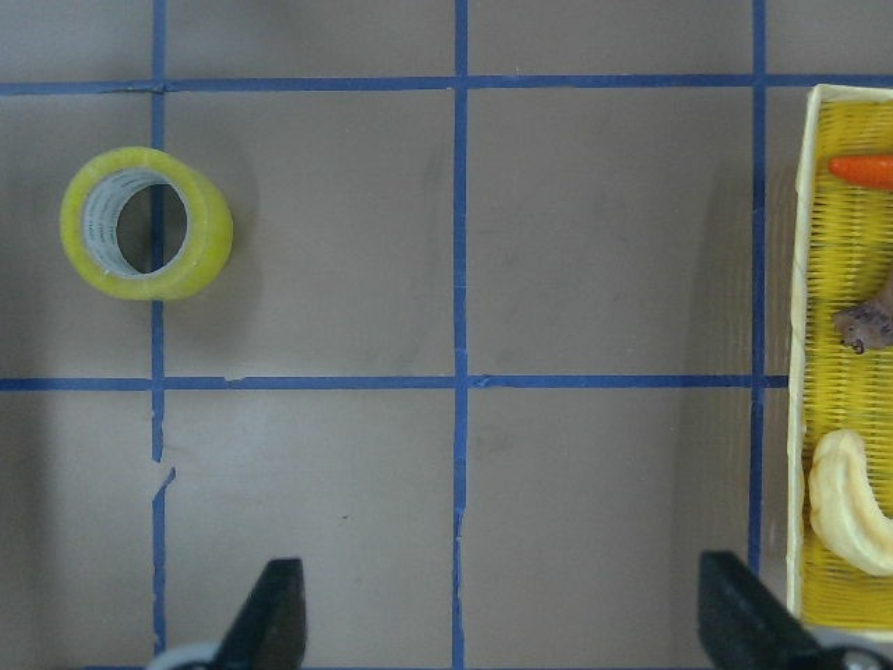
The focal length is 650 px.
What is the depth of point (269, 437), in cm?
51.9
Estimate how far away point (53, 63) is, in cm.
50.9
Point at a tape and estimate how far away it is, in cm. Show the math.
Location: (116, 175)
Endpoints: (146, 148), (146, 299)
Apparent span = 299 - 148 = 151 px
Physical span ~ 10.9 cm
Depth = focal length * physical span / apparent span = 650 * 10.9 / 151 = 46.9 cm
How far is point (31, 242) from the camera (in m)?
0.515
